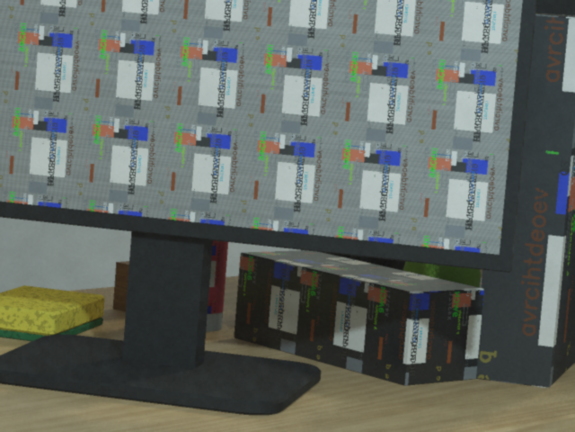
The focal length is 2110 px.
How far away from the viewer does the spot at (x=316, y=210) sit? The spot at (x=316, y=210) has a depth from the camera of 4.9 feet.
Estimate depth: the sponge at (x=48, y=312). The sponge at (x=48, y=312) sits 5.4 feet from the camera.
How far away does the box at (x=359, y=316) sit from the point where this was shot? In camera coordinates, the box at (x=359, y=316) has a depth of 5.3 feet.
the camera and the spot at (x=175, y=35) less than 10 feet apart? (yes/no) Yes.
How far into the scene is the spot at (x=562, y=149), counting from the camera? The camera is separated from the spot at (x=562, y=149) by 5.3 feet.
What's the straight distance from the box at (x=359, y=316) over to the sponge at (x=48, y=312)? From the box at (x=359, y=316) to the sponge at (x=48, y=312) it is 0.8 feet.
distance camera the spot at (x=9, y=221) The depth of the spot at (x=9, y=221) is 14.8 feet.
